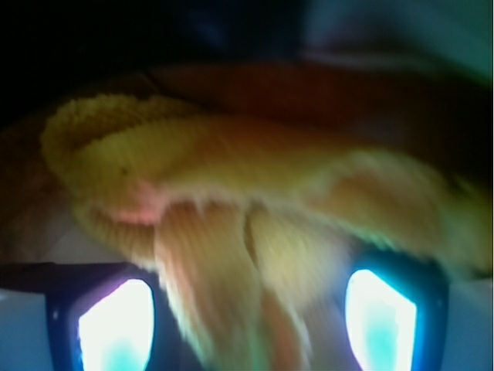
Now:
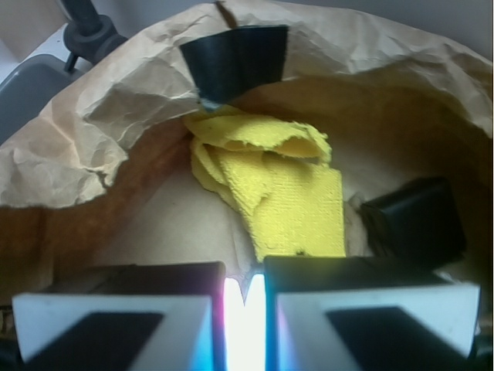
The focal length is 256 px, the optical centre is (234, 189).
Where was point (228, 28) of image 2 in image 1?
out of view
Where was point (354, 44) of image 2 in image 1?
out of view
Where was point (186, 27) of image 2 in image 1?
out of view
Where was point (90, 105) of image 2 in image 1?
out of view
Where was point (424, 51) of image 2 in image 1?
out of view
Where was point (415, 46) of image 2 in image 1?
out of view
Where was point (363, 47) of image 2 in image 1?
out of view
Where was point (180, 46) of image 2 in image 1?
out of view
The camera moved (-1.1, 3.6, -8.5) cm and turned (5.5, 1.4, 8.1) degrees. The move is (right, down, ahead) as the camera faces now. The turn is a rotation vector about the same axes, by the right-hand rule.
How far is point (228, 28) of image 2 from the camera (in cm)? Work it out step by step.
Same point in image 1: out of view, so can't triangulate
Depth by eye ≈ 8.2 cm
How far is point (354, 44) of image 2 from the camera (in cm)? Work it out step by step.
Same point in image 1: out of view, so can't triangulate
Depth by eye ≈ 8.8 cm
